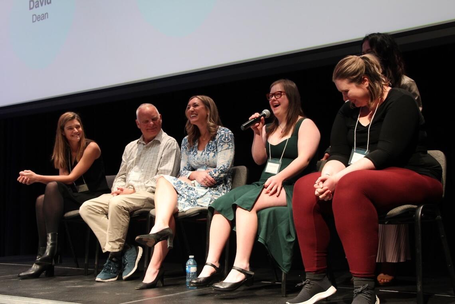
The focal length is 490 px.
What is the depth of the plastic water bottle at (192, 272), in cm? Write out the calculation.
Edge pixels: (191, 255), (191, 288)
Real span ≈ 18.0 cm
Span in the image = 288 - 255 = 33 px
Distance from the camera = focal length × real span / span in the image = 490 × 18.0 / 33 = 267.3 cm
